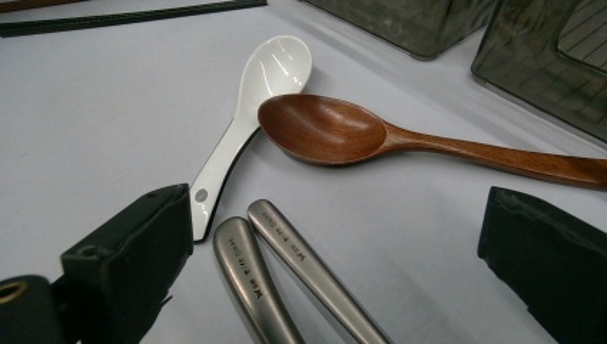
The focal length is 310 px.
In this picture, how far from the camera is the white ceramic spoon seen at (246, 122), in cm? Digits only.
16.3

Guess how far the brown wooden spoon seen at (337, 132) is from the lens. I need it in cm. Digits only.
15.6

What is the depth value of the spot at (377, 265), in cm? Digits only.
12.4

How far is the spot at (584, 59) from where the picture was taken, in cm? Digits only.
13.9

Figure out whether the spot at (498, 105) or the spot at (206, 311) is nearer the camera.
spot at (206, 311)

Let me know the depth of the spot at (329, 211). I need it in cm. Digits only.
14.1

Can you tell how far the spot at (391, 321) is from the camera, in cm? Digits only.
11.2

